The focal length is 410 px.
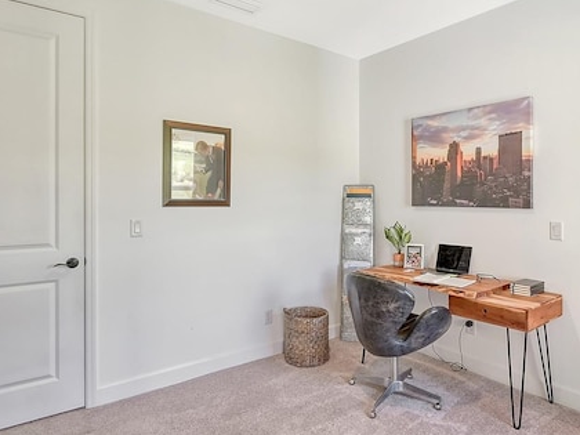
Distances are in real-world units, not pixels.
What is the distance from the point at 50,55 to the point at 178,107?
32.0 inches

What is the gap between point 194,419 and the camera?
2.59 meters

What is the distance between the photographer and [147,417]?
262 centimetres

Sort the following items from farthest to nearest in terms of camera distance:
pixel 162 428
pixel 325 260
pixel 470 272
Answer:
pixel 325 260 > pixel 470 272 > pixel 162 428

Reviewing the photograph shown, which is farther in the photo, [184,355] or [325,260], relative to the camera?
[325,260]

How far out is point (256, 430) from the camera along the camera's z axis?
244cm

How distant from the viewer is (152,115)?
9.54 ft

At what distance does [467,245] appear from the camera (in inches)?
123

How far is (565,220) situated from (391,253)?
1496 millimetres

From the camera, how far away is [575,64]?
2.43 meters

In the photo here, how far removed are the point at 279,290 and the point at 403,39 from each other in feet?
7.96

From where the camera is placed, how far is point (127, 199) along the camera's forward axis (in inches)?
112

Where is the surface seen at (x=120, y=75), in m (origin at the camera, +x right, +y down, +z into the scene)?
(-1.12, -0.95, 2.77)

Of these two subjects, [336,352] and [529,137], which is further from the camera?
[336,352]

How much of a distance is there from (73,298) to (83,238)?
379mm

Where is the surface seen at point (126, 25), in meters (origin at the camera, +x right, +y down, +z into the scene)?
(-1.09, -1.29, 2.78)

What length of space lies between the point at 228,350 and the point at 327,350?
31.0 inches

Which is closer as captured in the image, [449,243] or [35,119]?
[35,119]

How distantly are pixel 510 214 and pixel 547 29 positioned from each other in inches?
49.6

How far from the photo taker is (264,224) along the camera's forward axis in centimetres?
348

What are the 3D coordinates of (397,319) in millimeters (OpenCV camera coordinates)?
(647, 608, 2475)

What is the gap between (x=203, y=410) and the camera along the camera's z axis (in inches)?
106

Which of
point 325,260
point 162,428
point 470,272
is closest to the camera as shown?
point 162,428
